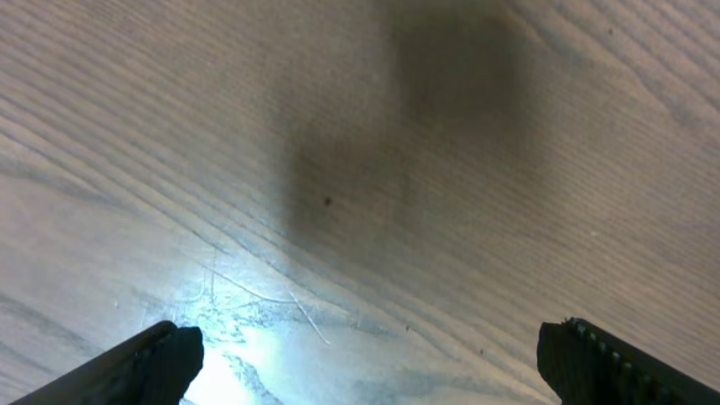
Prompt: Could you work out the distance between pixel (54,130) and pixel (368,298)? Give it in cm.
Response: 17.4cm

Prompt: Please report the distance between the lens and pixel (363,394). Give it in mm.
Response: 208mm

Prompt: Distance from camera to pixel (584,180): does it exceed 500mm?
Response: no

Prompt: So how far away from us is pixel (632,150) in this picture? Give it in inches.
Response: 8.8in

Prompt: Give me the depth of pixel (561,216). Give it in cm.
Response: 22.0cm

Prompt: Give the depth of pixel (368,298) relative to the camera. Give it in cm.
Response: 20.9cm

